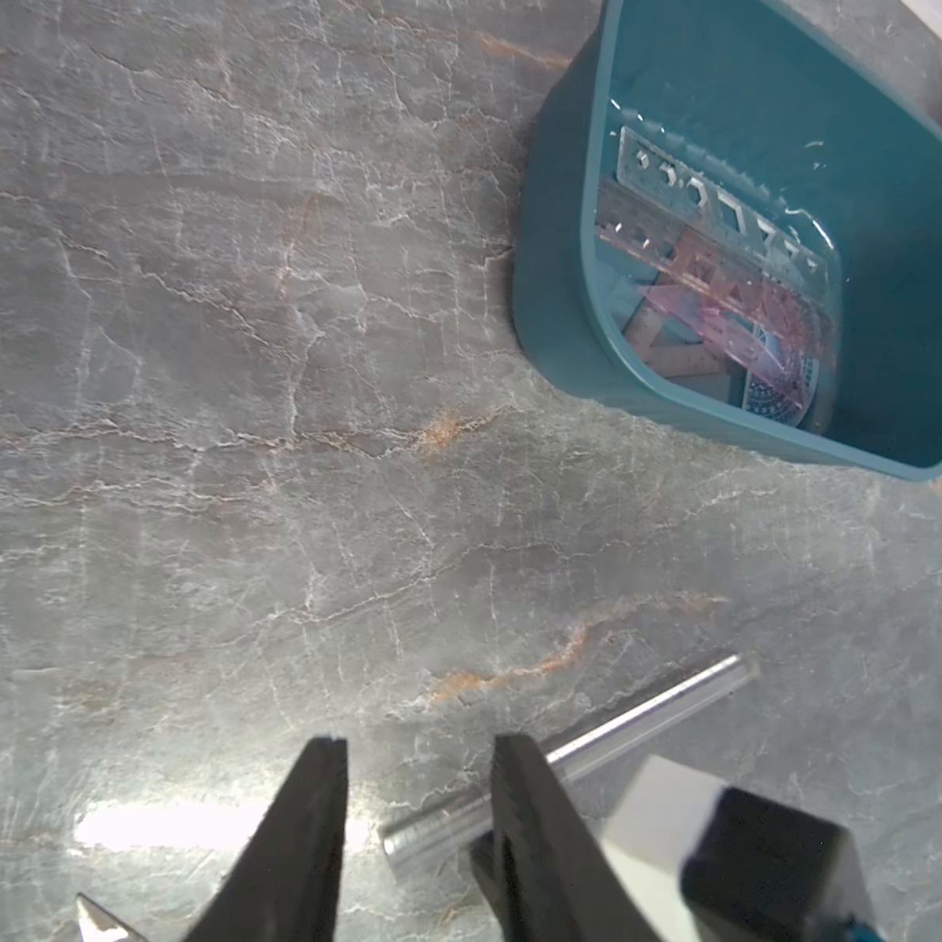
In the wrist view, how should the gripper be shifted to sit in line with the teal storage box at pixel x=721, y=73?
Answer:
141 mm to the right / 128 mm up
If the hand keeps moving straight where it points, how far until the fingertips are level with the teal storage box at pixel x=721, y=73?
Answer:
approx. 226 mm
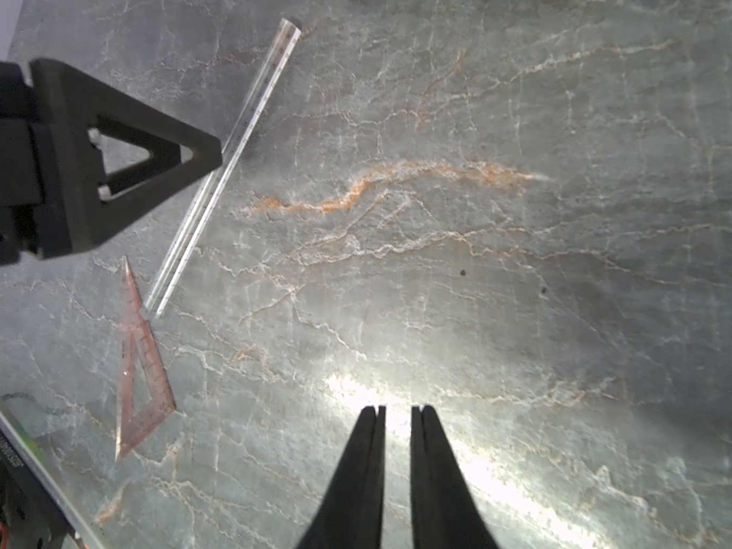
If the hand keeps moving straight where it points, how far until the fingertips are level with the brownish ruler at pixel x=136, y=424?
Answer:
approx. 101 mm
